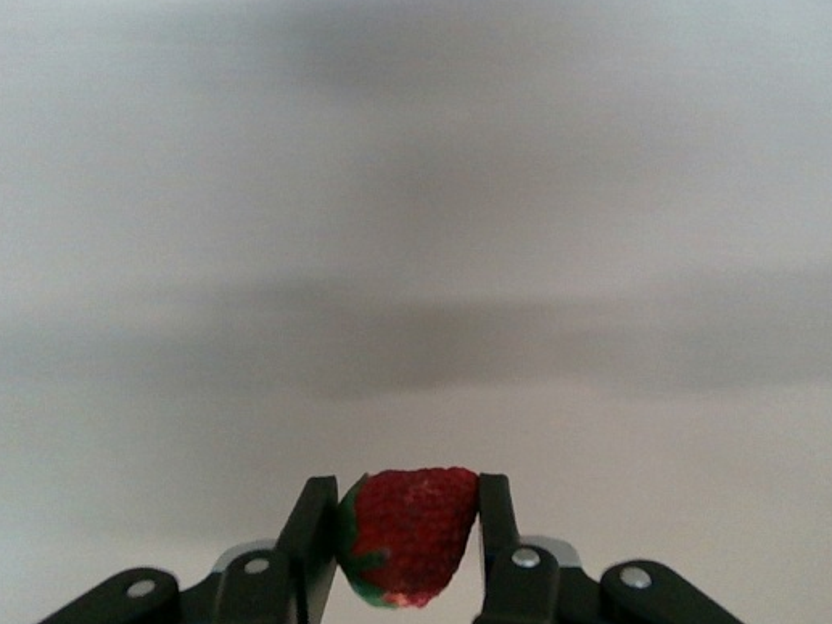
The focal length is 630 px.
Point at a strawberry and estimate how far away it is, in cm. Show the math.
Location: (406, 520)
Opposite edges: (407, 472), (407, 605)
Apparent size = 605 − 472 = 133 px
Real size ≈ 2.8 cm
Distance = focal length × real size / apparent size = 630 × 2.8 / 133 = 13.3 cm
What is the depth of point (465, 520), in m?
0.140
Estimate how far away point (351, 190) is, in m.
0.208
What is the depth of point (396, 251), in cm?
21.6
